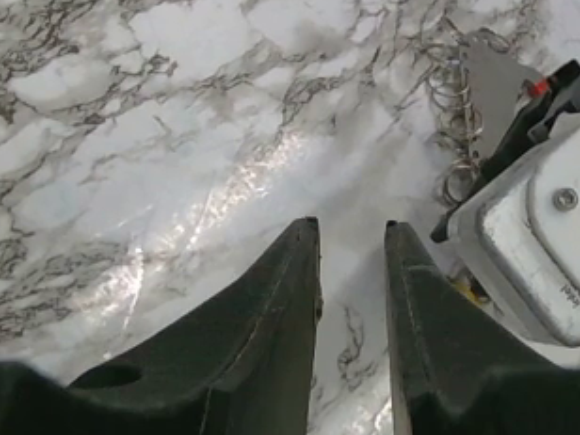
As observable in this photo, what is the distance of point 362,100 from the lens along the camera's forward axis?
37.2 centimetres

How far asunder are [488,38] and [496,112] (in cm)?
5.1

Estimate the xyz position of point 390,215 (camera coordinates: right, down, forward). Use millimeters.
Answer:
(49, -1, 355)

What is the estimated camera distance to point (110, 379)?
0.251 ft

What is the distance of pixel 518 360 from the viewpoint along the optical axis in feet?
0.263

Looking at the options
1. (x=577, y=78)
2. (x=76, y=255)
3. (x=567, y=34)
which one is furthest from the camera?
(x=567, y=34)

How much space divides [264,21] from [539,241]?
234 mm

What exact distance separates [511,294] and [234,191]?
175 mm

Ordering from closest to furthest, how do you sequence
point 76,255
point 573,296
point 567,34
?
1. point 573,296
2. point 76,255
3. point 567,34

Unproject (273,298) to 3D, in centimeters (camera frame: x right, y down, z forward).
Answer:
(-0.2, 1.1, 10.2)

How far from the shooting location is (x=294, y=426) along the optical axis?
114 millimetres

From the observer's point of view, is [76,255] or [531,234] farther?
[76,255]

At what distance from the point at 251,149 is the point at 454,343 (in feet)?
0.848

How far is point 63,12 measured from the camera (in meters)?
0.322

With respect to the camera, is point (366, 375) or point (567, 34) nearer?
point (366, 375)

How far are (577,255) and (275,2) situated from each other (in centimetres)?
24.9

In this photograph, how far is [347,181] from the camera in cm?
35.2

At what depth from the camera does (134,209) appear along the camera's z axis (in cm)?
30.7

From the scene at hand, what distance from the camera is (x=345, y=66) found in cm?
37.5

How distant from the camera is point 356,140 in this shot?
36.2cm

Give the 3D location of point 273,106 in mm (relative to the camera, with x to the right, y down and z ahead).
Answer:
(-7, -53, 349)

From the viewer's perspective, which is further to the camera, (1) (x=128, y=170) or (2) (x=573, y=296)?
(1) (x=128, y=170)

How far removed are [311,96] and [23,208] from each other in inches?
5.56
